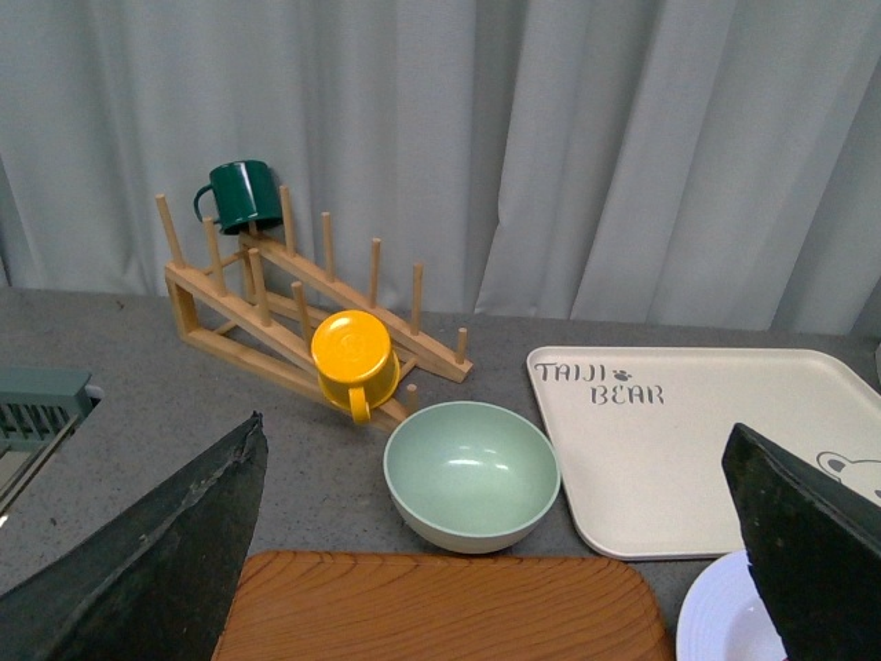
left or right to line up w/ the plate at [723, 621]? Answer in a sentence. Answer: I'm going with right.
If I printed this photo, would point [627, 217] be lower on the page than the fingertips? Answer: No.
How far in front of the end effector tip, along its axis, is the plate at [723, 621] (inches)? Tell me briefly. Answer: Roughly 5.4 inches.
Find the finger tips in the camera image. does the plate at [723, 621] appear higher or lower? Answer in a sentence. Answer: The plate at [723, 621] is lower in the camera image.
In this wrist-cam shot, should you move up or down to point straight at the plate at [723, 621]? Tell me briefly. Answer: Down in the wrist-cam view.
